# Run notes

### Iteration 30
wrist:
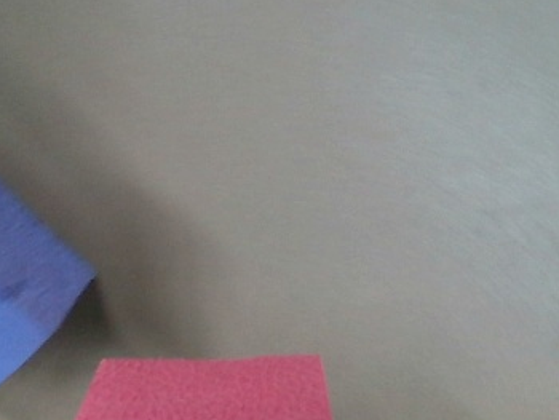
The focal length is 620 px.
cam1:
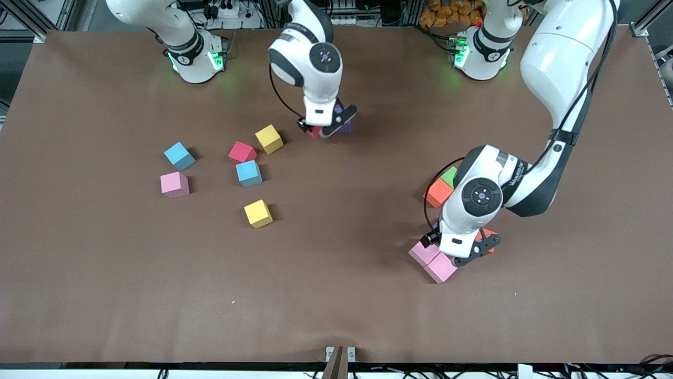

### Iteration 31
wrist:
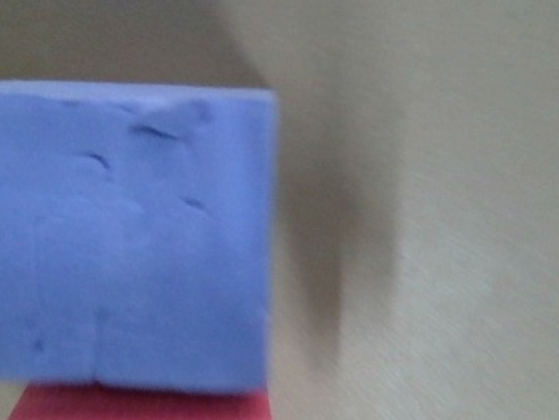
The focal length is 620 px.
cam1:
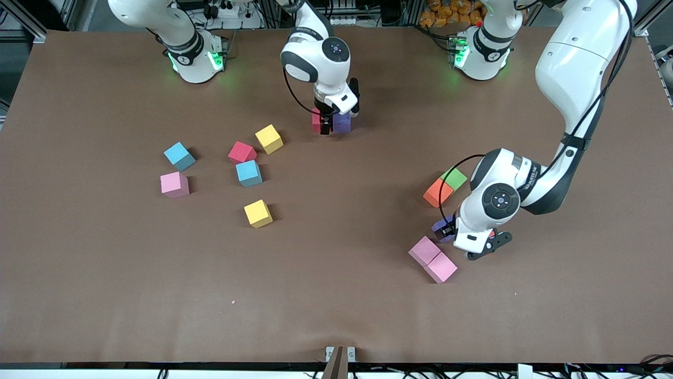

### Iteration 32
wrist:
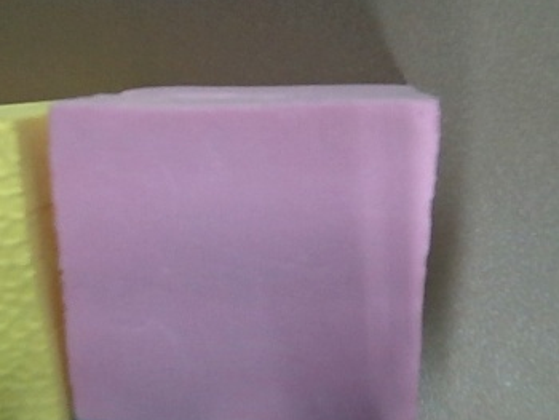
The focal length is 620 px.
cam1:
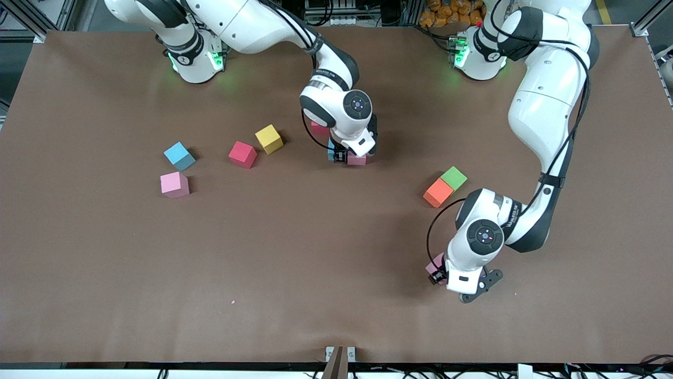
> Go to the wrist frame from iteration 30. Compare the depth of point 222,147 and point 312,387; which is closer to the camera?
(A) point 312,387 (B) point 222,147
(A)
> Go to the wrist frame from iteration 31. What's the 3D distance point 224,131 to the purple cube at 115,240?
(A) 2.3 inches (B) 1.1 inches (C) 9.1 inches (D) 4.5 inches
(B)
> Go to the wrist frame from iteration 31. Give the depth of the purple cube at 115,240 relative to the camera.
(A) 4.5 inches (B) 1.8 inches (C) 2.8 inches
(A)
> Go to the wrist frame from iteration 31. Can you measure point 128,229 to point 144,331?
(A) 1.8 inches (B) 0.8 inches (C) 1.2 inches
(B)
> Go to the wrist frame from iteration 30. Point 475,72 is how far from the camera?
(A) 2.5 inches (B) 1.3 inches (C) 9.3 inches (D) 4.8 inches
(C)
